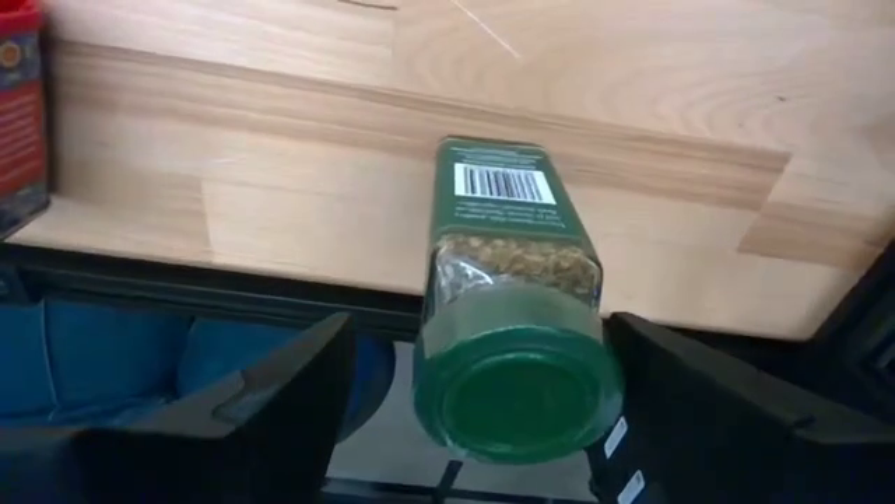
Estimate the camera's range to the green-lidded jar. Measure in centimetres. Roughly is fine.
11

Looking at the picture, what's the actual width of the lid, in centimetres? Roughly is fine.
4

How much distance separates the camera from the lid, in centimetres? Roughly is fine.
9

